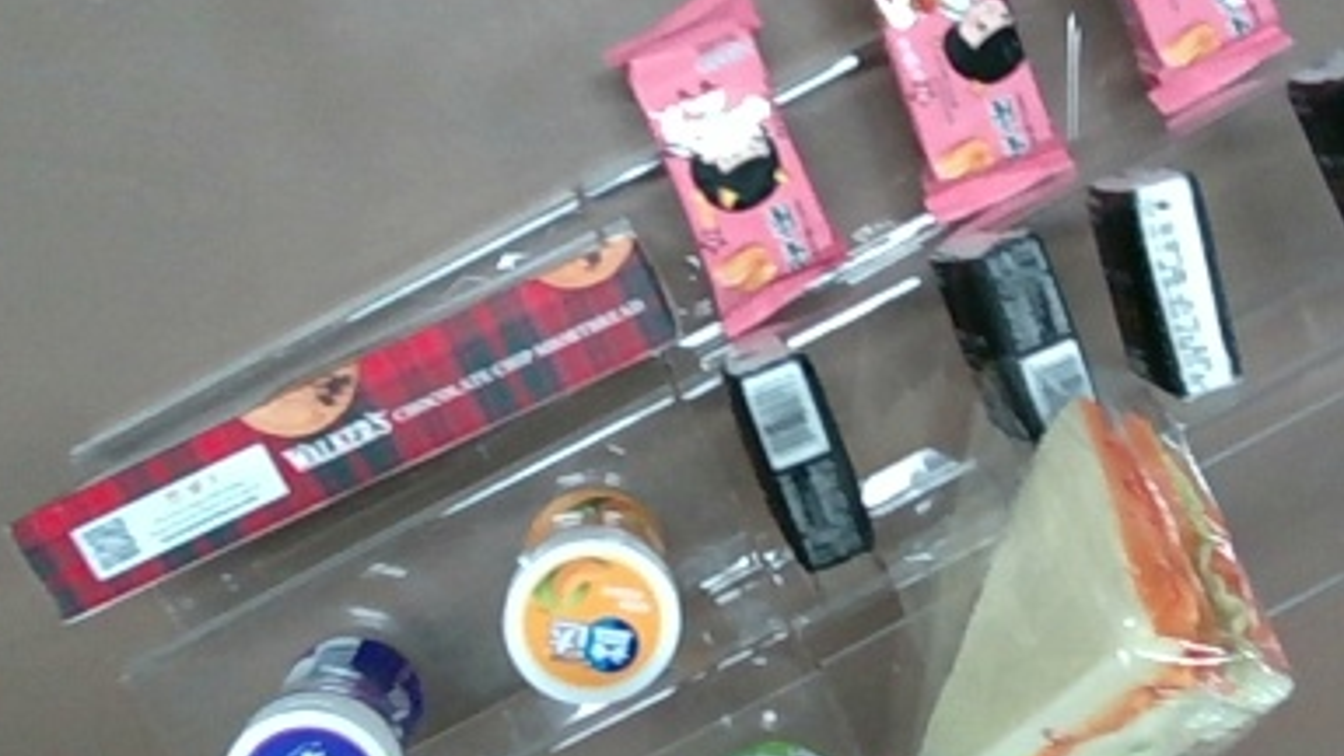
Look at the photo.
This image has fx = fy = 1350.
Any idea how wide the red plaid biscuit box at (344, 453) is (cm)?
I'd say 4.1 centimetres.
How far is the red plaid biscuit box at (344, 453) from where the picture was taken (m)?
It's roughly 0.465 metres from the lens.
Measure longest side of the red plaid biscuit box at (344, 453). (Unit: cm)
Roughly 23.6 centimetres.
